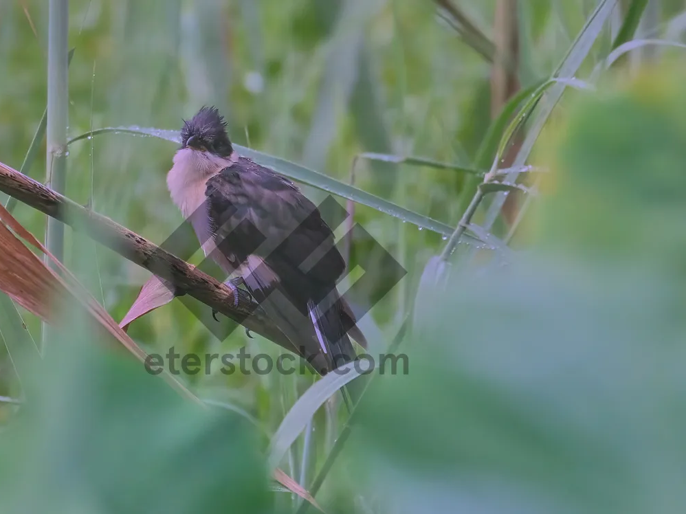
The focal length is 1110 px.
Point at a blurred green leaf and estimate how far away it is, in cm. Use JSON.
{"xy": [418, 162], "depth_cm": 88.4}
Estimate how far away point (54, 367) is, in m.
0.42
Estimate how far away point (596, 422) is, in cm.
41.5
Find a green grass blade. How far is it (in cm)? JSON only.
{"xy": [305, 179], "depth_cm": 84.8}
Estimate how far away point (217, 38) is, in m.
1.17
